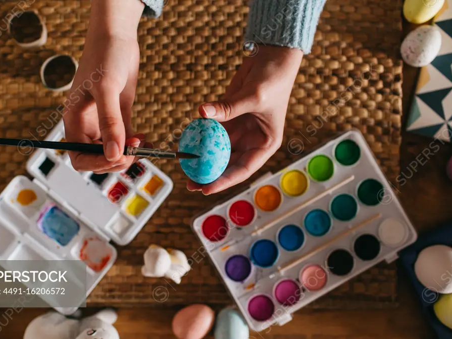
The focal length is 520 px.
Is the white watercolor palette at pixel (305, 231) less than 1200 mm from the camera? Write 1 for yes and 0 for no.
1

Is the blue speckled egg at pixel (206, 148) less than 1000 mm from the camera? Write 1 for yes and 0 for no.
1

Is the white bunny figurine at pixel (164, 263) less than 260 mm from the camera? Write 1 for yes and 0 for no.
0

